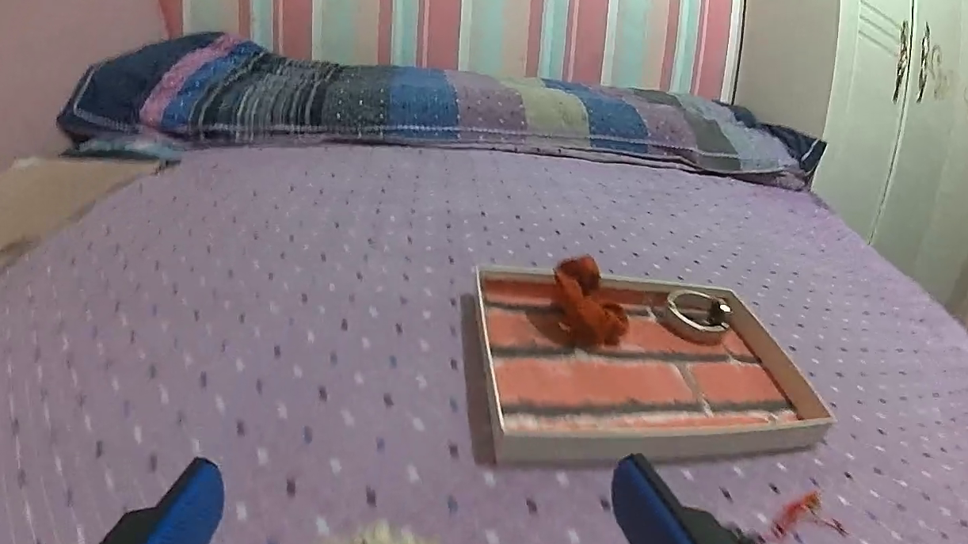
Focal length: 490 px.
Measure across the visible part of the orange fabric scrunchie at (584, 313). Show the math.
Actual size ≈ 9.7 cm
Edges: (560, 262), (609, 346)
Size in pixels = √((609 - 560)² + (346 - 262)²) = 97 px
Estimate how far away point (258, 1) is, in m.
1.45
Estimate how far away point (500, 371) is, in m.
0.42
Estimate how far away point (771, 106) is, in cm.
125.5
